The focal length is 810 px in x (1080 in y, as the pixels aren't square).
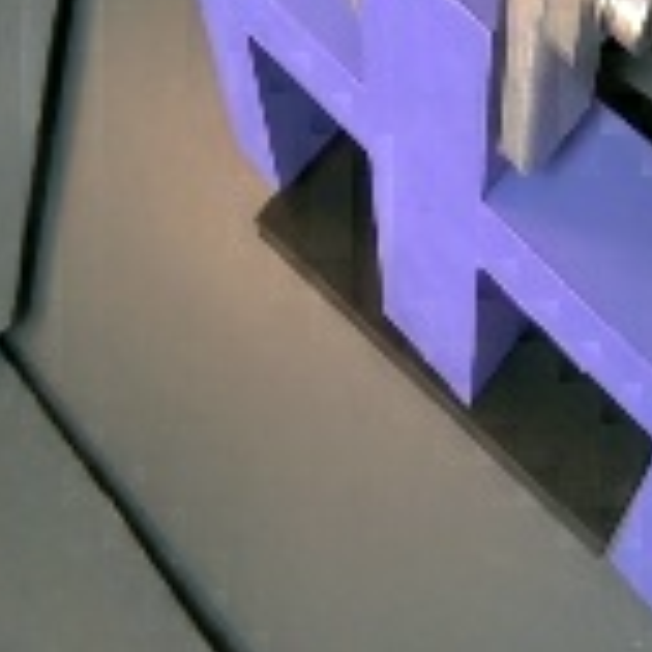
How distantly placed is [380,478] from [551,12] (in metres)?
0.181

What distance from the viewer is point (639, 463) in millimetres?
190

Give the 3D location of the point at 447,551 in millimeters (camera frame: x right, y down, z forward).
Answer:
(40, 54, 262)

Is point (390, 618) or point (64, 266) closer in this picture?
point (390, 618)

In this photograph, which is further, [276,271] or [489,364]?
[276,271]

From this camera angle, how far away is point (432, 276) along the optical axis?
0.599 feet

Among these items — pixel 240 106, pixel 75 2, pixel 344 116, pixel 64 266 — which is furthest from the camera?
pixel 64 266

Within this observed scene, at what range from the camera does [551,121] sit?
128 mm

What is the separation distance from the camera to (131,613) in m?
0.352

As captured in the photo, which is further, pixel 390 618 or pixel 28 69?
pixel 28 69

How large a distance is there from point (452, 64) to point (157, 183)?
8.43 inches

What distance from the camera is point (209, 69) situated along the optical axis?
11.78 inches

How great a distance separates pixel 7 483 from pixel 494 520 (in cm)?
23.8

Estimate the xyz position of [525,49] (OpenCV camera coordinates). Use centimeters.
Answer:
(3.0, -3.1, 11.6)

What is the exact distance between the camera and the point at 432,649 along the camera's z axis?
273 mm

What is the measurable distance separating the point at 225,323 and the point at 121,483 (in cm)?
9.5

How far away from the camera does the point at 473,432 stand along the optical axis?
205 millimetres

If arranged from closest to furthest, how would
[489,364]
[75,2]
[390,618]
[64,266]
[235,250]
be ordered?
1. [489,364]
2. [390,618]
3. [235,250]
4. [75,2]
5. [64,266]

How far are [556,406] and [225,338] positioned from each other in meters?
0.151

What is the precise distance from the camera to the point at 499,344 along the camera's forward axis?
0.198 meters

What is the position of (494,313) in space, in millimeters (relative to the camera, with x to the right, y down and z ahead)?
(39, -2, 184)

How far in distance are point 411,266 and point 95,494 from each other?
0.758 ft

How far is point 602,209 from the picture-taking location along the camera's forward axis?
14.3 cm
